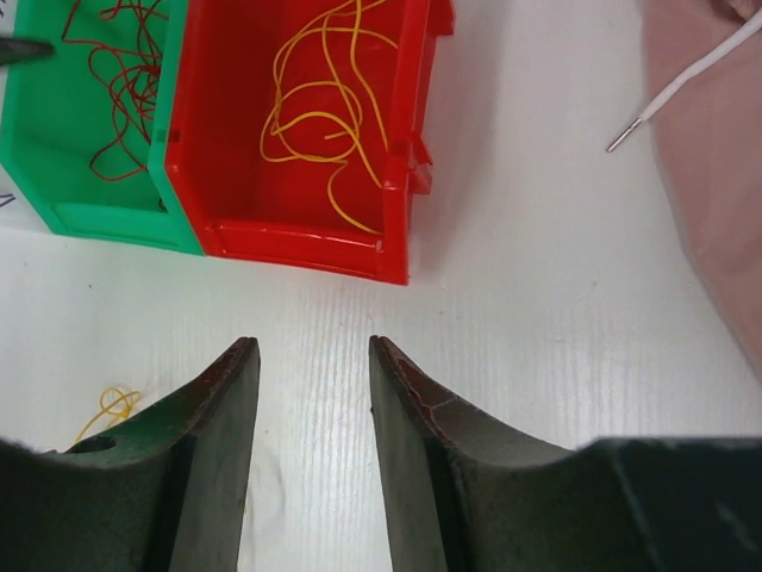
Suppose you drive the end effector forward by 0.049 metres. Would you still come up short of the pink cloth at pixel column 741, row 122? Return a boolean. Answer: true
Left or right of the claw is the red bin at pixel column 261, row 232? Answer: Should be left.
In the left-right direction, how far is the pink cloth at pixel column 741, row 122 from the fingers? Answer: That's 0.180 metres to the right.
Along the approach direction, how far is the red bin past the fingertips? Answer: The red bin is 0.113 metres ahead.
